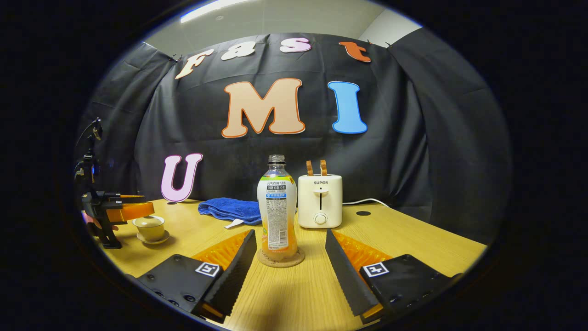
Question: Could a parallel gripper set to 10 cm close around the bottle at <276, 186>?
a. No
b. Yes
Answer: b

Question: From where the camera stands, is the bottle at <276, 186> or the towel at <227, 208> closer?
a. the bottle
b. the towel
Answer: a

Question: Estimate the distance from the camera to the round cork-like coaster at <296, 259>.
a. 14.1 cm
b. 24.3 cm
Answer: b

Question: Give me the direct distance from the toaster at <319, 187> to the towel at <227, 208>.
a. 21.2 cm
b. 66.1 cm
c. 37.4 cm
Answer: c

